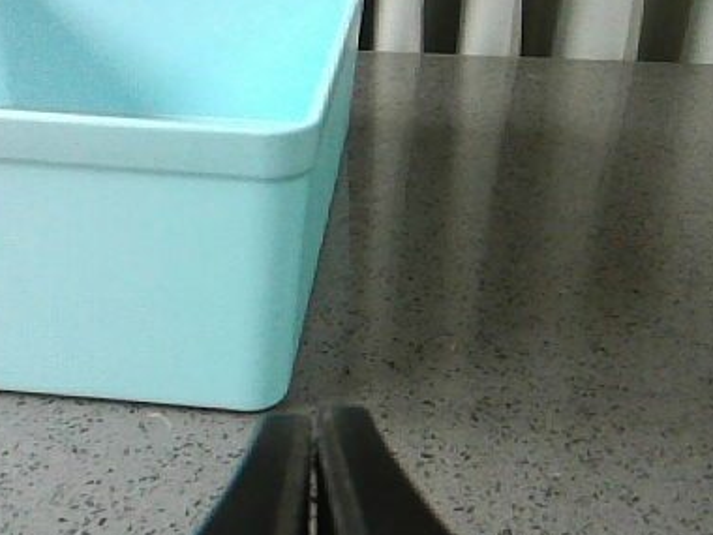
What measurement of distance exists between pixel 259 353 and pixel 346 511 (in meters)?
0.210

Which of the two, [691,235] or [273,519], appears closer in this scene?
[273,519]

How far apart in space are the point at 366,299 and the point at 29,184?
160 mm

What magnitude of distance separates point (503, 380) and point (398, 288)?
76 mm

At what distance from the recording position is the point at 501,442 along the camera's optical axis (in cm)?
30.4

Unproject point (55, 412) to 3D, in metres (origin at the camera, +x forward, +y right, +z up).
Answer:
(0.302, -0.099, -0.047)

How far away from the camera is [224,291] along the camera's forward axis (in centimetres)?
28.1

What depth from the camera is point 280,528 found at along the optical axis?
0.278ft

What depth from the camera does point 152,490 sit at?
273 mm

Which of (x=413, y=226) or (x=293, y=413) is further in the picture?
(x=413, y=226)

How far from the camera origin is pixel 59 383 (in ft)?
0.996

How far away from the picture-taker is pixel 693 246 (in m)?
0.445

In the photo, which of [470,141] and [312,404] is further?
[470,141]

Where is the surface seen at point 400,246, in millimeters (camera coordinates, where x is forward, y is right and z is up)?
(431, 21, 10)

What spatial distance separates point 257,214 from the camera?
10.60 inches

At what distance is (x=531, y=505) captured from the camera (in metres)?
0.278

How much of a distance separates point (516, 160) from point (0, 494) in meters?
0.362

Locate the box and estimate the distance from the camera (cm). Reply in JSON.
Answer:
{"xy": [32, 231], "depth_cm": 27.3}
